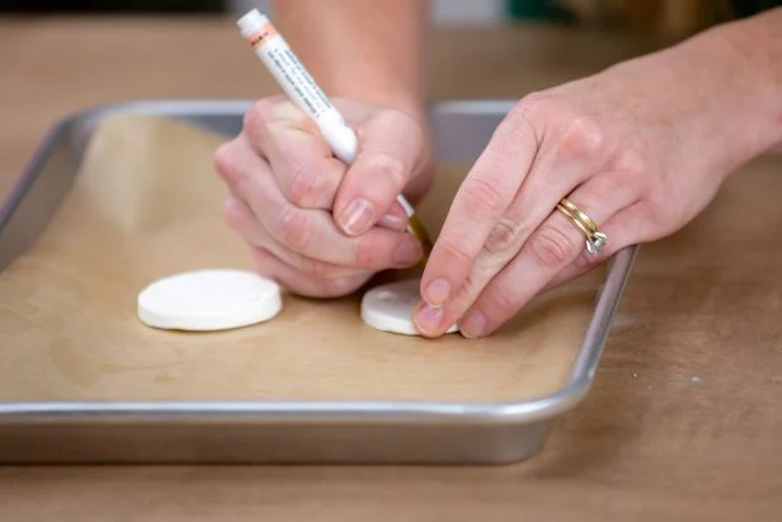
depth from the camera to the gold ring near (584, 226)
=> 80.9 centimetres.
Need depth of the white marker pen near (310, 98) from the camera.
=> 81.8 centimetres.
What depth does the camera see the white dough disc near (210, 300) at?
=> 83.1 centimetres.
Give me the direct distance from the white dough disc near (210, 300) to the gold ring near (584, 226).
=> 15.5 centimetres.
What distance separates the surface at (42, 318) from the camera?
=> 82.5 centimetres.
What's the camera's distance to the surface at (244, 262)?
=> 89.9 centimetres.
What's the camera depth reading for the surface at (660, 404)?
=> 76.9 centimetres.
